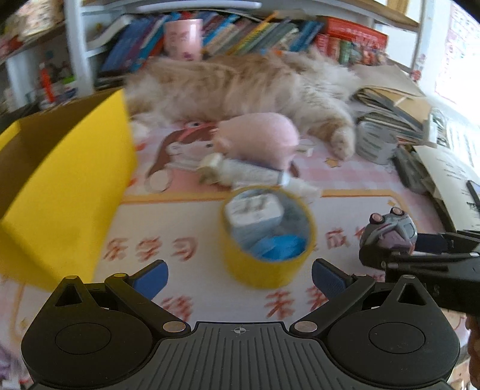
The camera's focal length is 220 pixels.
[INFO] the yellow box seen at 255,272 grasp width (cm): 7.7
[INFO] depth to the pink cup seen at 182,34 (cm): 38.5
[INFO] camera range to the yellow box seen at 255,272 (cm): 17.0
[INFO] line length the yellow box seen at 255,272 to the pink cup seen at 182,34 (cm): 51.2
